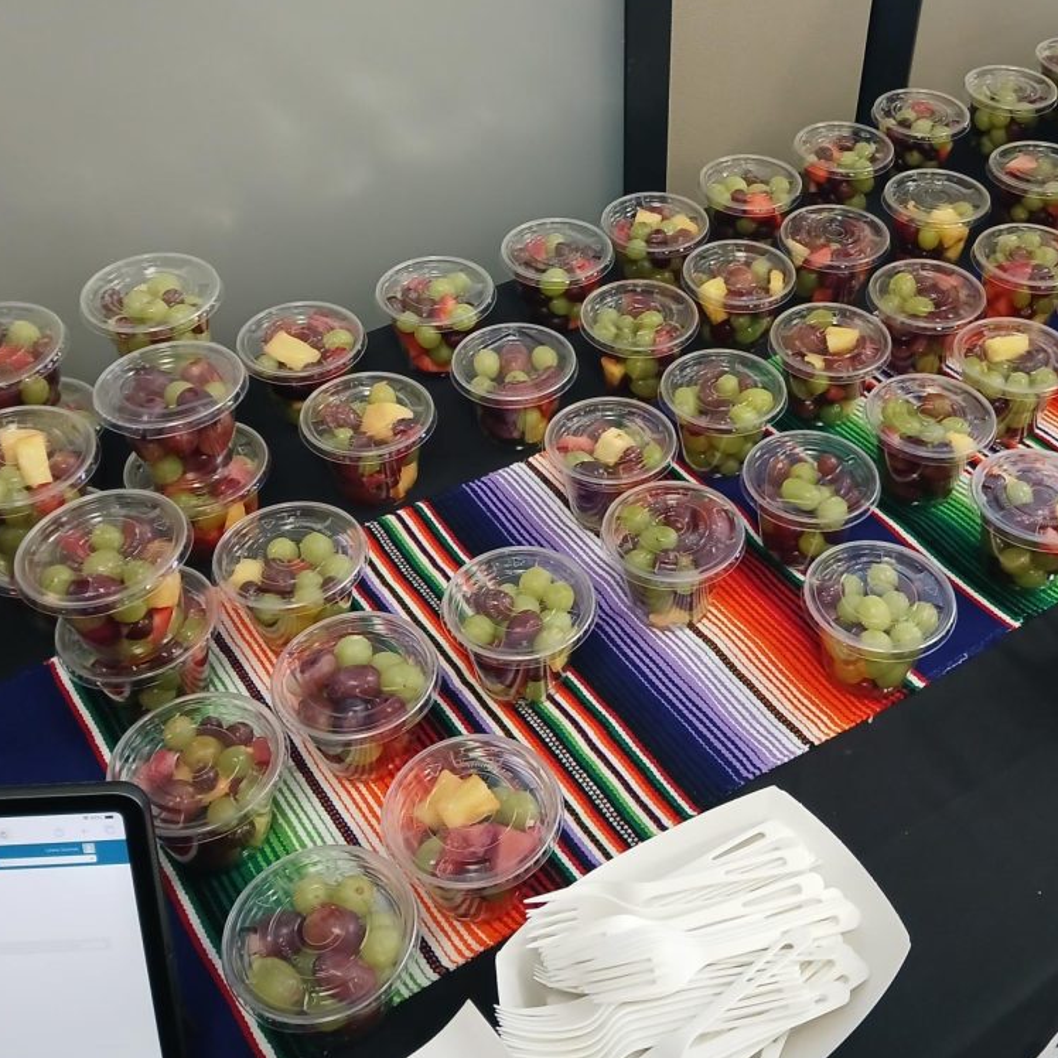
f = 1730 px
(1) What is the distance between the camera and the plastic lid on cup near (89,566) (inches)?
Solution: approximately 37.9 in
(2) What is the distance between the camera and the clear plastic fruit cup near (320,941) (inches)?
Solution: approximately 33.0 in
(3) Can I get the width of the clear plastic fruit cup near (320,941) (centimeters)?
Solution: approximately 9.9 cm
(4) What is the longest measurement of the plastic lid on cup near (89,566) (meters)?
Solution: approximately 0.104 m
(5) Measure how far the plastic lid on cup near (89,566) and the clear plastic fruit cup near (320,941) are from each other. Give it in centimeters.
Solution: approximately 26.1 cm
